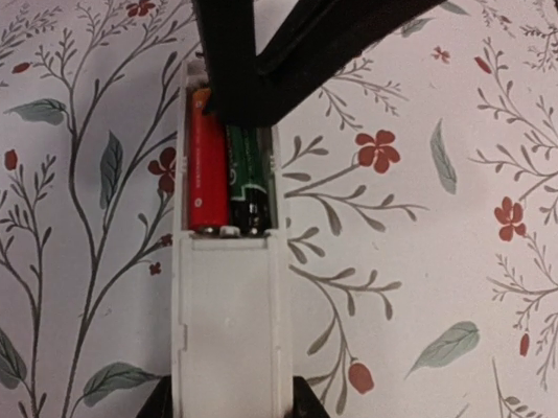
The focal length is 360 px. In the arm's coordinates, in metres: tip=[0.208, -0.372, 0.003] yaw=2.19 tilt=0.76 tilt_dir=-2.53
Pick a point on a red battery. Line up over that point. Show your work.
Red battery: pixel (208, 171)
Spot straight below the gripper: (233, 391)
Error right in the image ≈ -0.007 m
Error up in the image ≈ 0.059 m
Image right, in the arm's axes = (cos(yaw), sin(yaw)) = (cos(2.19), sin(2.19)) = (-0.580, 0.814)
Image up, in the arm's axes = (-sin(yaw), cos(yaw)) = (-0.814, -0.580)
Move = error right × image right + error up × image up = -0.007 × (-0.580, 0.814) + 0.059 × (-0.814, -0.580) = (-0.044, -0.040) m
Goal = tip + move = (0.208, -0.372) + (-0.044, -0.040) = (0.164, -0.412) m
Distance to move = √((-0.044)² + (-0.040)²) = 0.059 m
Already lined up (within 0.02 m)? 0.059 ≥ 0.02, so no
